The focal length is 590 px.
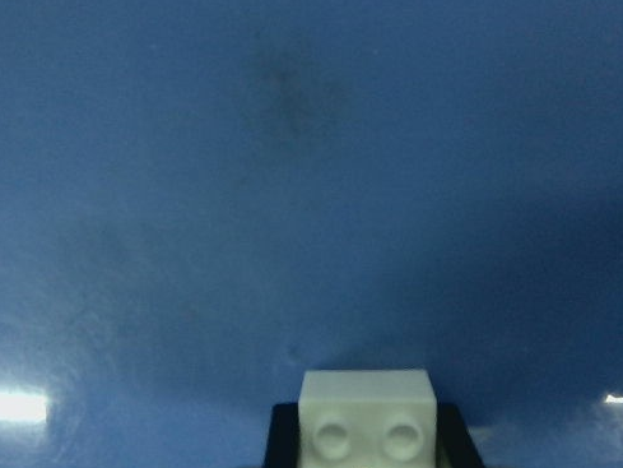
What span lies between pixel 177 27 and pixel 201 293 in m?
0.07

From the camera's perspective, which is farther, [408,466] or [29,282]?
[29,282]

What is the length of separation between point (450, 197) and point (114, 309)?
91 millimetres

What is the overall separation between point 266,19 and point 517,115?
6.4 cm

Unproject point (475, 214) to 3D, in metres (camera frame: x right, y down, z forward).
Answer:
(0.040, -0.005, 0.143)

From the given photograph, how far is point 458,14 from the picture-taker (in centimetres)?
13.6

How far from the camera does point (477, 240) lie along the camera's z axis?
144 millimetres

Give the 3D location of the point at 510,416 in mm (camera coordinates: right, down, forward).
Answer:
(50, 46, 149)

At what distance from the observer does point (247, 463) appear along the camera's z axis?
0.517ft

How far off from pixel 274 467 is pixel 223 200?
0.06 meters

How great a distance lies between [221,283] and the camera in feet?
0.50

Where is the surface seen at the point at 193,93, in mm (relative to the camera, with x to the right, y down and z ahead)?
(-29, -35, 146)

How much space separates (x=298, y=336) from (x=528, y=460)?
0.218ft

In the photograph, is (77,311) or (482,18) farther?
(77,311)

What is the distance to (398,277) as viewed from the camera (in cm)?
14.7

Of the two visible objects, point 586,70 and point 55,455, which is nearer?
point 586,70

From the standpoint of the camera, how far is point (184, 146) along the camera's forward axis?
14.8 cm

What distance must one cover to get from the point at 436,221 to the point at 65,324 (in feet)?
0.33

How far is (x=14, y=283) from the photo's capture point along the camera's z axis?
15.8 centimetres

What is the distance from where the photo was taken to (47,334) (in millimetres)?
159

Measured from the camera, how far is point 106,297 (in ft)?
0.51
